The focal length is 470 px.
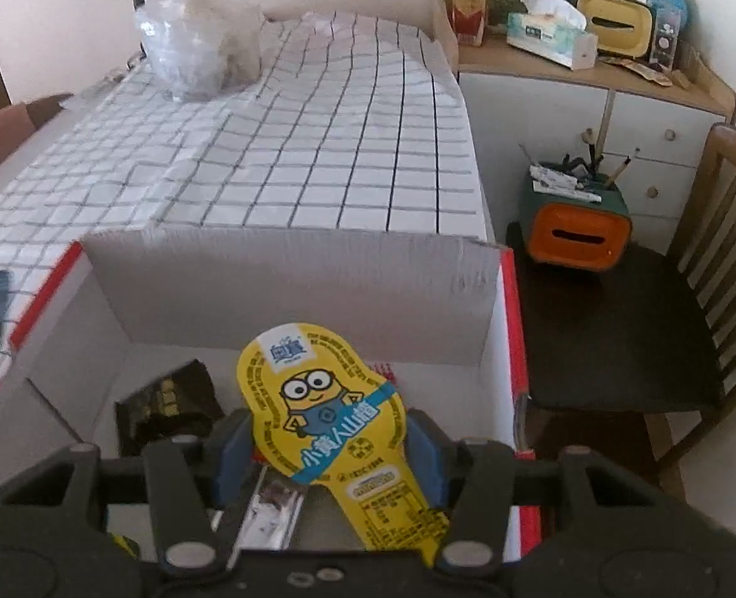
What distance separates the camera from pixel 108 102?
74.6cm

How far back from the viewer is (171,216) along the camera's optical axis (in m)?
0.46

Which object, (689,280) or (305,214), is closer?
(305,214)

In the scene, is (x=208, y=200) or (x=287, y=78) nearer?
(x=208, y=200)

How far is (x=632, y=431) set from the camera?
1004 mm

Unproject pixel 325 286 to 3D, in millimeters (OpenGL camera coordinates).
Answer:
(-26, 8, -281)

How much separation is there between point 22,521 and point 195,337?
0.29 m

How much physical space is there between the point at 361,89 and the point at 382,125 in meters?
0.14

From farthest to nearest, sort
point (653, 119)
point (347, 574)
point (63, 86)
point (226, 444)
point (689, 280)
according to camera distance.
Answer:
point (63, 86) → point (689, 280) → point (653, 119) → point (226, 444) → point (347, 574)

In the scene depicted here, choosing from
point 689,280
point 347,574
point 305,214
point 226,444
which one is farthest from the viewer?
point 689,280

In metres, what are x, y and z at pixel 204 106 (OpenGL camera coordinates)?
(-0.259, 0.313, -0.678)

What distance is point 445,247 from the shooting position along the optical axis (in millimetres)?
251

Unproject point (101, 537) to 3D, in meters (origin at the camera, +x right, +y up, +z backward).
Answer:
(-0.037, -0.033, -0.052)

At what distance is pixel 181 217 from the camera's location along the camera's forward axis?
45.9 centimetres

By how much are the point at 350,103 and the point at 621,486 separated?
0.66 metres

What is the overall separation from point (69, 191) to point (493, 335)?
1.834ft

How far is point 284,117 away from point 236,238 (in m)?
0.41

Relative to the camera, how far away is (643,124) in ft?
2.37

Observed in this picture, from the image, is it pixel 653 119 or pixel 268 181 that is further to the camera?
pixel 653 119

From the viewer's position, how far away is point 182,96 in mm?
698

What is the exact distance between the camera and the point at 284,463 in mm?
133

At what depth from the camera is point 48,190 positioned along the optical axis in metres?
0.53

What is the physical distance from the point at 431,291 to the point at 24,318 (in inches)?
9.63
